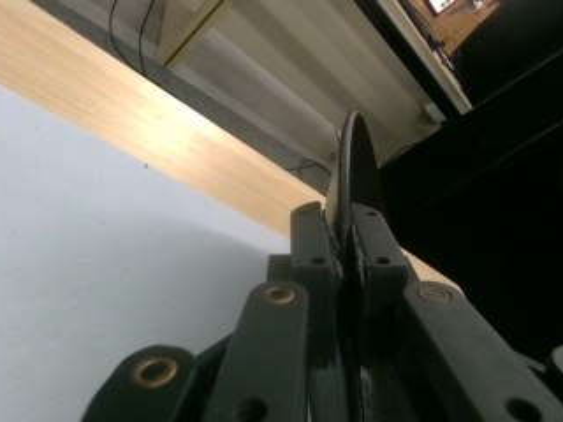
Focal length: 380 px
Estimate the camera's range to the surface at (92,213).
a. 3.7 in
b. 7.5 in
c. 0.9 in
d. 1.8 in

b

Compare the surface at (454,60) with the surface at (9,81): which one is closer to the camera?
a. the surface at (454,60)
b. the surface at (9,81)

b

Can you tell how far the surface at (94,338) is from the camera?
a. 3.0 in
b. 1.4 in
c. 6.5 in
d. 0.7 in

c

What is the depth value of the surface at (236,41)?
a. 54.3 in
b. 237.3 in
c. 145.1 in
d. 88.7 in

a

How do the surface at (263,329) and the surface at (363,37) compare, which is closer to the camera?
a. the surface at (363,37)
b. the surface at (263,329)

b

